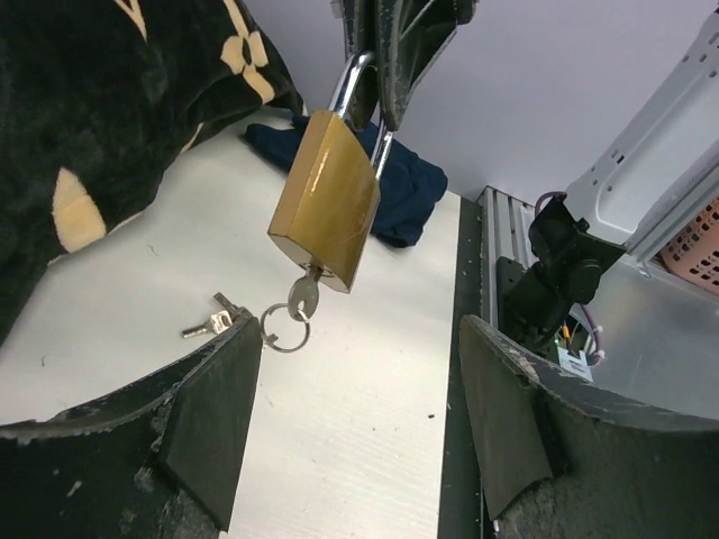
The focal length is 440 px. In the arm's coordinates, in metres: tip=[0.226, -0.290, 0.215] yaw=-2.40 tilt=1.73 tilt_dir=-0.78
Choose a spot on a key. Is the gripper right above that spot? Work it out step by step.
Key: pixel (303, 298)
Where the gripper would land: (264, 533)
Gap right in the image ≈ -0.018 m (as if seen from straight overhead; perspective puts the point's pixel right of the landing spot)
Gap up in the image ≈ 0.018 m
Image right, in the arm's axes = (cos(yaw), sin(yaw)) = (cos(-2.40), sin(-2.40)) = (-0.737, -0.675)
Image up, in the arm's axes = (-sin(yaw), cos(yaw)) = (0.675, -0.737)
Move = gap right · image right + gap up · image up = -0.018 · (-0.737, -0.675) + 0.018 · (0.675, -0.737) = (0.025, -0.001) m
Goal = tip + move = (0.226, -0.290) + (0.025, -0.001) = (0.251, -0.291) m
Length of the move = √(0.025² + (-0.001)²) = 0.025 m
Lined up (within 0.02 m)? 0.025 ≥ 0.02, so no
